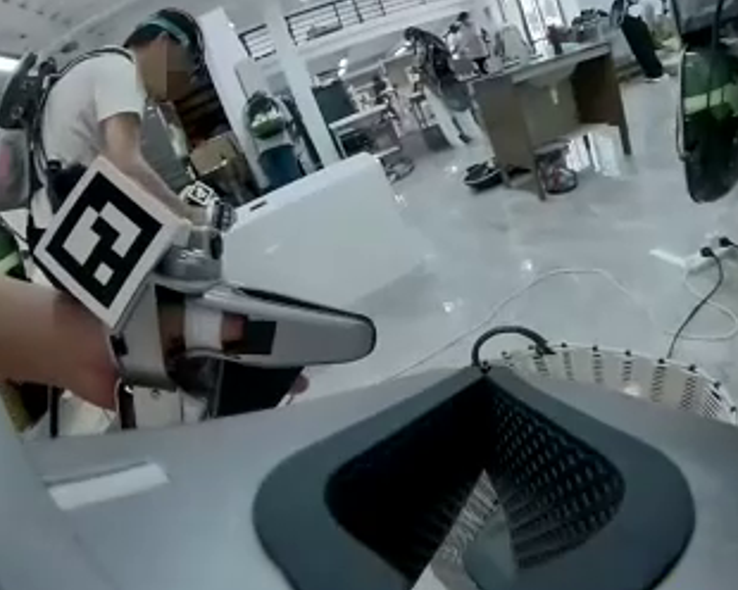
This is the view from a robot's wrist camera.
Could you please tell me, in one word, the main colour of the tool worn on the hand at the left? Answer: Grey
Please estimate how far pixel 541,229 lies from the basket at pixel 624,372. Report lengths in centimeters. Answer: roughly 127.8 cm
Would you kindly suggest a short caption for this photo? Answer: People working in a bright indoor workspace
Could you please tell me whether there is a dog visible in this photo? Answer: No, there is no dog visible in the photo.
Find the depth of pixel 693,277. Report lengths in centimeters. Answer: roughly 82.5 cm
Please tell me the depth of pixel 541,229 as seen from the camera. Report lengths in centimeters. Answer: roughly 153.5 cm
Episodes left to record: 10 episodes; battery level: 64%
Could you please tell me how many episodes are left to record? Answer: 10 episodes
